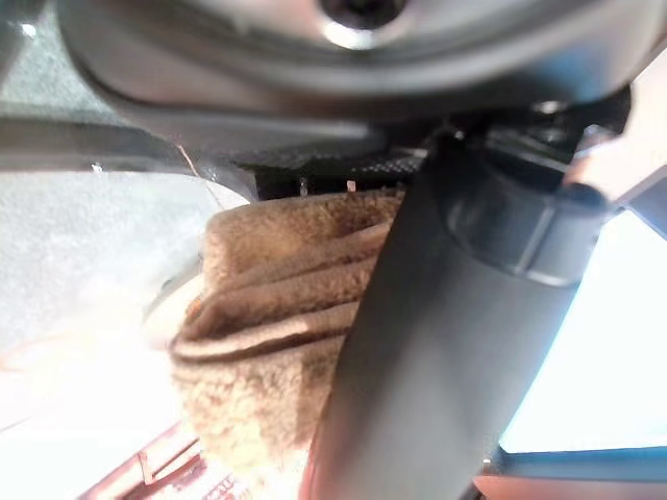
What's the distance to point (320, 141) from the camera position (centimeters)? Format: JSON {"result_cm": 6.2}
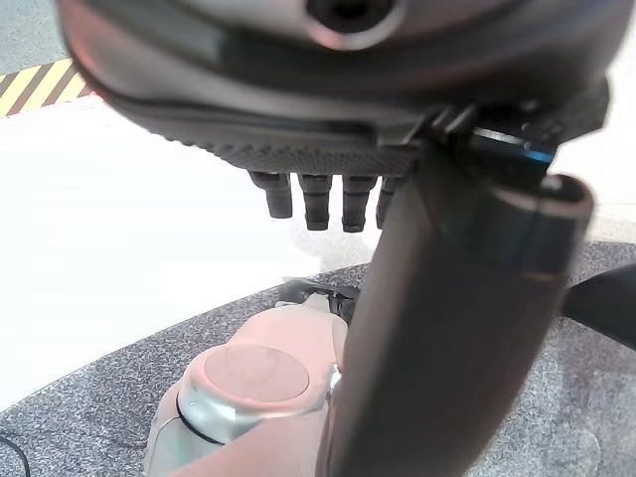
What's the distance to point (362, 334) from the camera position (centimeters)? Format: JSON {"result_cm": 7.7}
